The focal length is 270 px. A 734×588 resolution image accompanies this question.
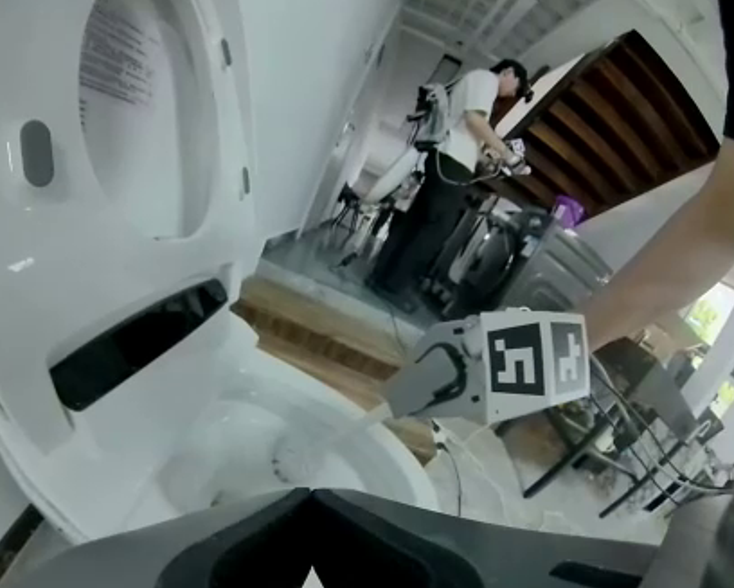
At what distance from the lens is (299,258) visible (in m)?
1.731

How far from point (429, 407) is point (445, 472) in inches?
38.53

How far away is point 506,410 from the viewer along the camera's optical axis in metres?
0.198

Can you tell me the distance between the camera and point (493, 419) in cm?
20.8

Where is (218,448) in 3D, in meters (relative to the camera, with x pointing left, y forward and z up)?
(0.259, 0.381, -0.272)

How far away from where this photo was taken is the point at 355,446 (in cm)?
43.0

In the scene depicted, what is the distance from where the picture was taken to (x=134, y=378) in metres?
0.184

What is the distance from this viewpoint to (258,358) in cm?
45.7

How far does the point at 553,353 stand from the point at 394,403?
0.190 m

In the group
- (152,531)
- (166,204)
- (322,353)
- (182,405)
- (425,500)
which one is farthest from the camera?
(322,353)

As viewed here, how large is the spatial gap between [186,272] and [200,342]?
0.100m

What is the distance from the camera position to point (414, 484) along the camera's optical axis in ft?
1.196

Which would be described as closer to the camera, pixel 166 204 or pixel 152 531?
pixel 152 531

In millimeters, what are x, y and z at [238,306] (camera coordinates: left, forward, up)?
(551, 1092, -40)

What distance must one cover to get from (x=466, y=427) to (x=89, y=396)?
1645 mm

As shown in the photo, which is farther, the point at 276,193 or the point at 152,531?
the point at 276,193

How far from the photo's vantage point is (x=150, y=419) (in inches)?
7.75

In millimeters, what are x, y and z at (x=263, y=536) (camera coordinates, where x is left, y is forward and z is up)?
(28, 55, -71)

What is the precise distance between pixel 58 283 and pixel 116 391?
4.58 inches

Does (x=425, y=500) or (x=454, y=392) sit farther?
(x=425, y=500)

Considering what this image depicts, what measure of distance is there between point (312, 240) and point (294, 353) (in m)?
1.512

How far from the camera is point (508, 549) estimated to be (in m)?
0.051

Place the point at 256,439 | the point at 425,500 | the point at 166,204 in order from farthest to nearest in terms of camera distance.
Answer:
1. the point at 256,439
2. the point at 425,500
3. the point at 166,204
